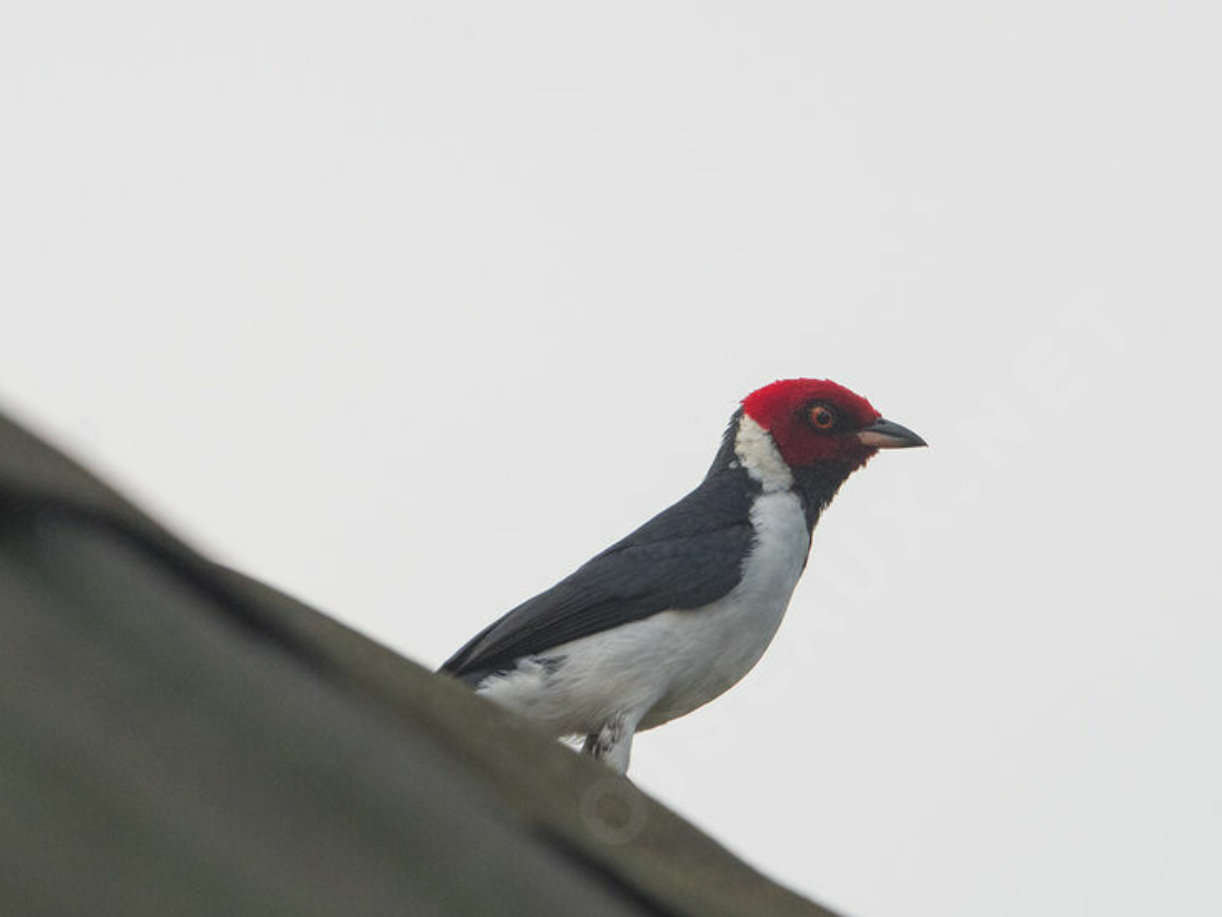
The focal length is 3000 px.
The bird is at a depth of 720 mm.
